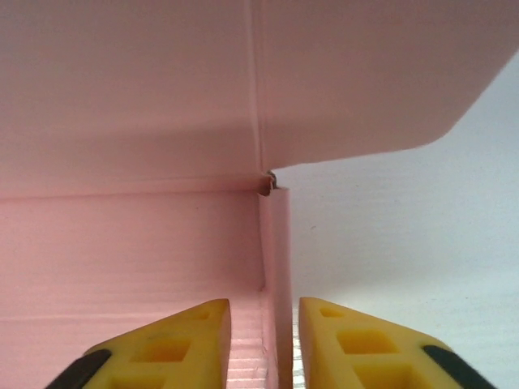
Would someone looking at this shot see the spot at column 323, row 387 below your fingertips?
Yes.
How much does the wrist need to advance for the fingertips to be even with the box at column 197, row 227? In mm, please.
Only counting the approach direction, the box at column 197, row 227 is forward of the fingertip plane by 27 mm.
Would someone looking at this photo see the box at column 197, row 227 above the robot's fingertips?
Yes.
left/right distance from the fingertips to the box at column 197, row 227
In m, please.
To be in line with the box at column 197, row 227, the fingertips should slide 0.024 m left.
